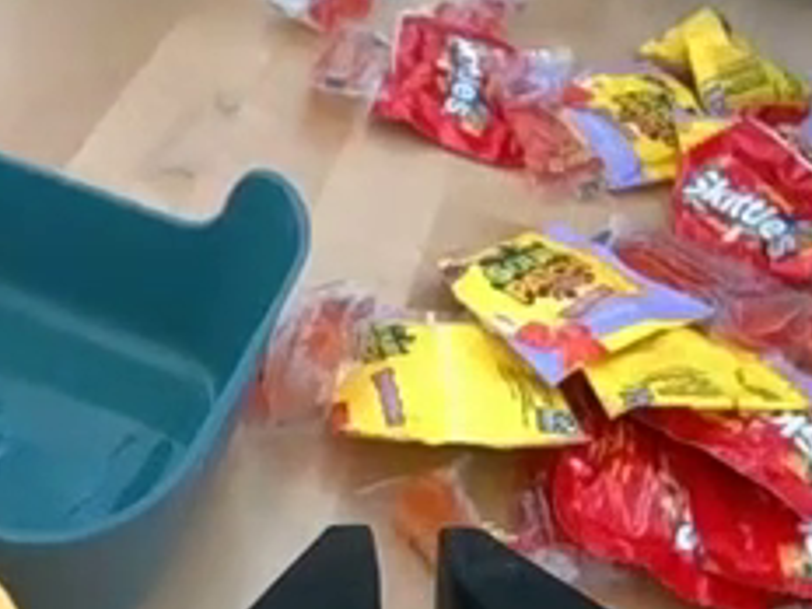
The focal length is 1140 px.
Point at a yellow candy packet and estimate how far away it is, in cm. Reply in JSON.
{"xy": [439, 386], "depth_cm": 36.2}
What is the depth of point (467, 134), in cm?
48.0
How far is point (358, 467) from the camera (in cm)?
35.7
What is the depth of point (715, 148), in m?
0.473
